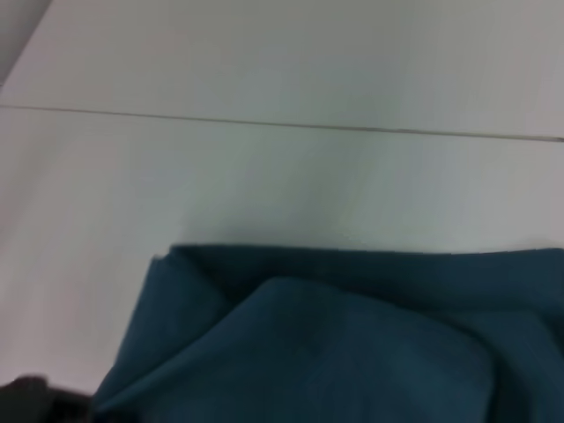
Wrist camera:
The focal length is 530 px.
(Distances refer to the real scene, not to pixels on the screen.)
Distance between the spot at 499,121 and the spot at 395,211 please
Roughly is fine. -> As the crow flies, the spot at 499,121 to the spot at 395,211 is 4 inches.
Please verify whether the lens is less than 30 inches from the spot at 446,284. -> Yes.
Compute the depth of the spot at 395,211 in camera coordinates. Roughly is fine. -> The spot at 395,211 appears at a camera distance of 15 inches.
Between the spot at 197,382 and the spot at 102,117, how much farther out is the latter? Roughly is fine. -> Along the depth axis, the spot at 102,117 lies beyond the spot at 197,382 by 10 inches.
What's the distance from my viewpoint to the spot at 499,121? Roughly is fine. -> The distance from the camera to the spot at 499,121 is 15 inches.
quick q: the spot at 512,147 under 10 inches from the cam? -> No.
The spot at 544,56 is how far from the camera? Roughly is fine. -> The estimated depth of the spot at 544,56 from the camera is 15 inches.
